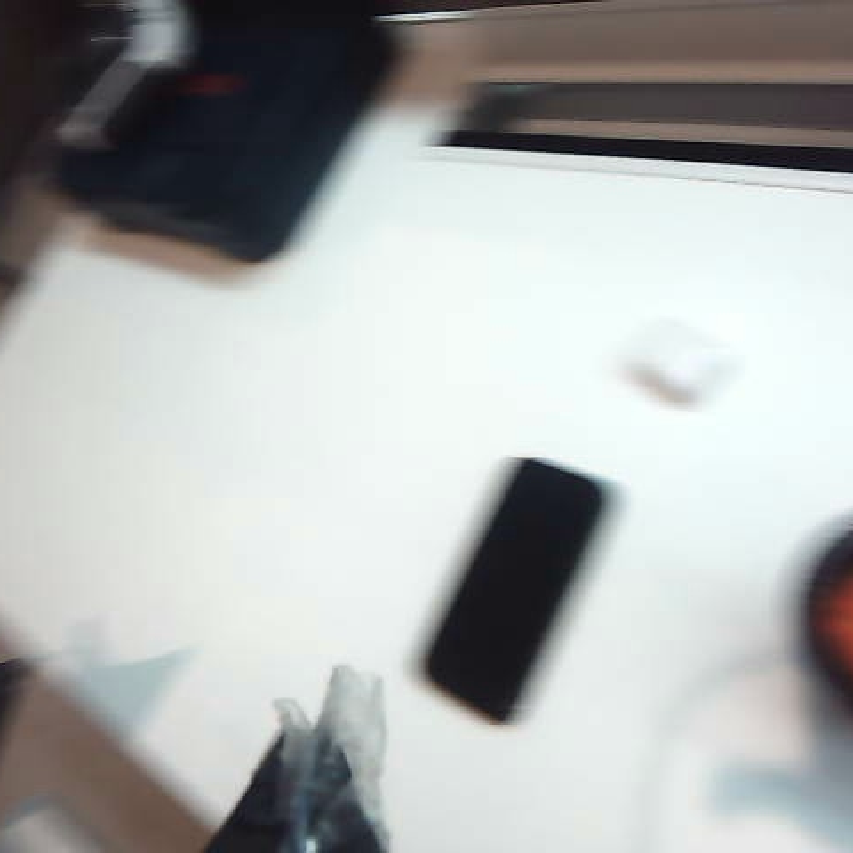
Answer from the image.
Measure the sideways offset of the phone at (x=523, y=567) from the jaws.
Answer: right by 9.1 centimeters
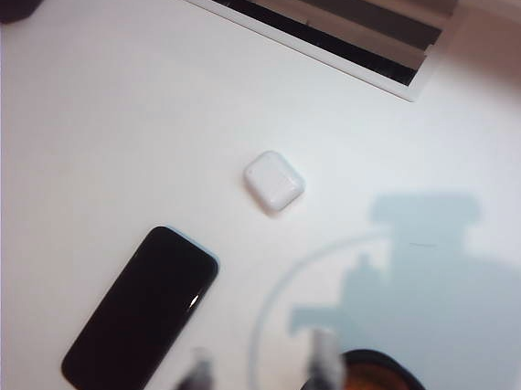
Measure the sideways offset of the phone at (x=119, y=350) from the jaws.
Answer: left by 15.8 centimeters
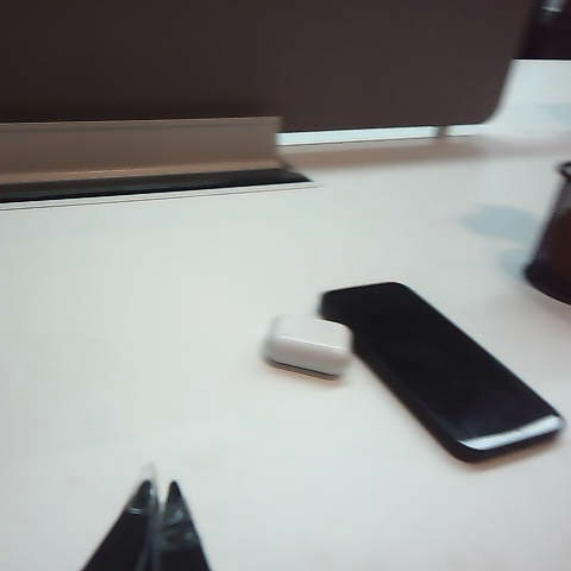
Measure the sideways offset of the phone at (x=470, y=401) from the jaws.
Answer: right by 16.3 centimeters
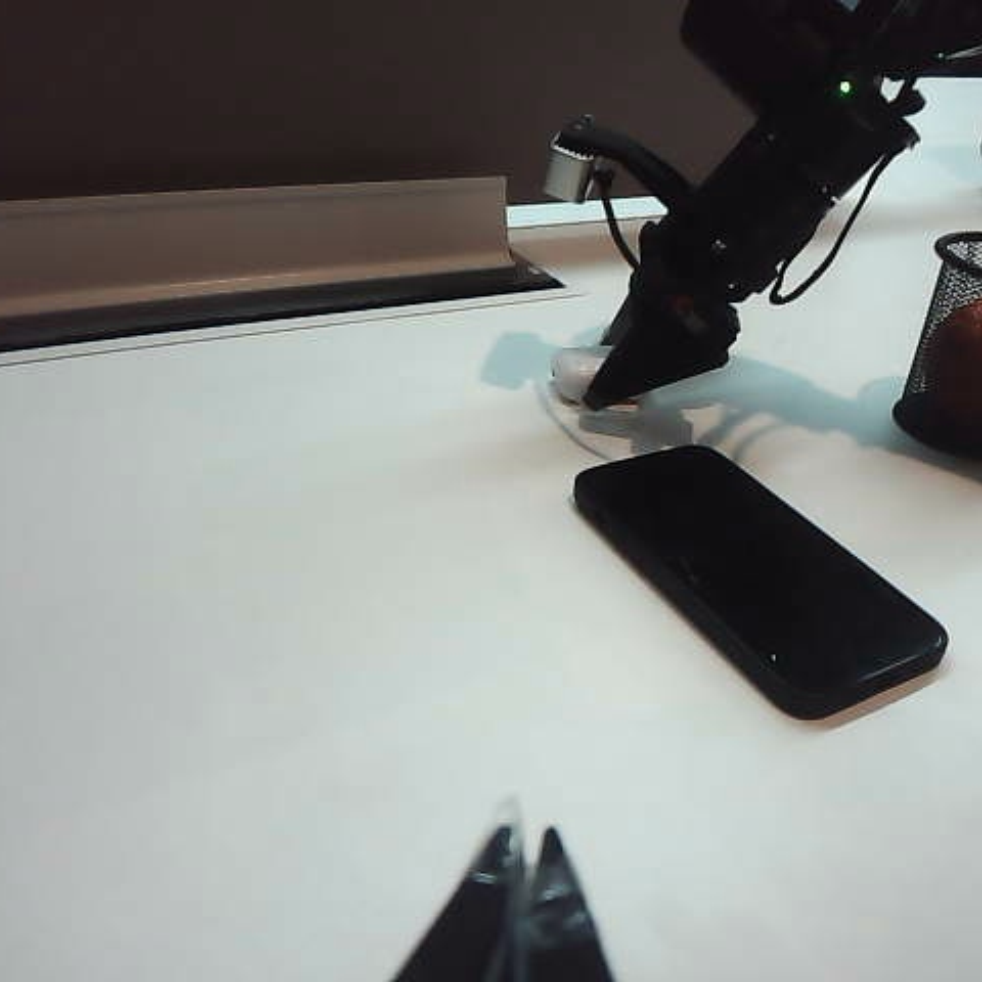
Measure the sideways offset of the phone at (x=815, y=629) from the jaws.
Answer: right by 8.2 centimeters
